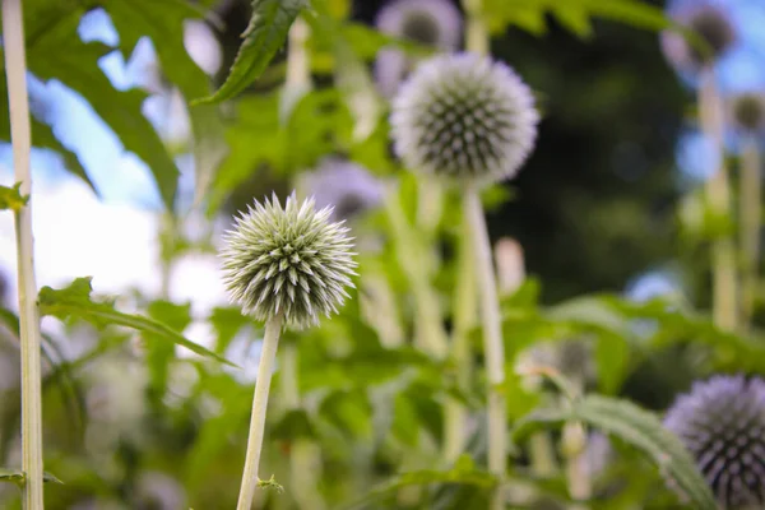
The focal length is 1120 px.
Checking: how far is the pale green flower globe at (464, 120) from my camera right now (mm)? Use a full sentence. Relative to the camera, the pale green flower globe at (464, 120) sits at a depth of 384 millimeters.
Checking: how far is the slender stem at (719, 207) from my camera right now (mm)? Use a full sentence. Relative to the camera, the slender stem at (719, 207) sits at a depth of 533 millimeters.
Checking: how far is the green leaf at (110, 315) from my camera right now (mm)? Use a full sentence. Relative to the camera, the green leaf at (110, 315) sits at a depth of 265 millimeters.
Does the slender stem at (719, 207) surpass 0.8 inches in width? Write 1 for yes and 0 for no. 0
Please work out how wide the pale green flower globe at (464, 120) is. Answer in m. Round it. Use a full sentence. The true width of the pale green flower globe at (464, 120) is 0.04 meters.
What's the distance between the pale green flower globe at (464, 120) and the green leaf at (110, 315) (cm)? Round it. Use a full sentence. Taking depth into account, the pale green flower globe at (464, 120) and the green leaf at (110, 315) are 16 centimeters apart.
